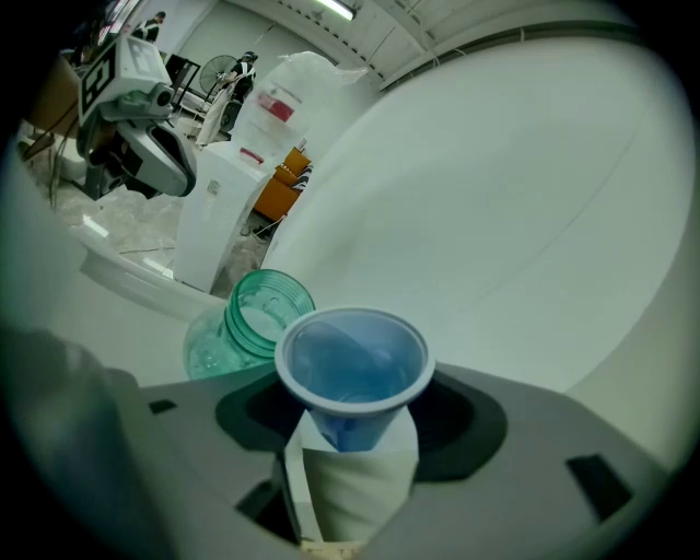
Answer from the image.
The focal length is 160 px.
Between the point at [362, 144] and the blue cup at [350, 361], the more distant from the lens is the point at [362, 144].
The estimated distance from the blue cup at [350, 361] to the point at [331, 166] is 123.1 cm.
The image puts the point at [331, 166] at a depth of 101.1 cm.
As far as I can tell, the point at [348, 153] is 85.5 cm from the camera.
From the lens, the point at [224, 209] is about 57.8 cm away.
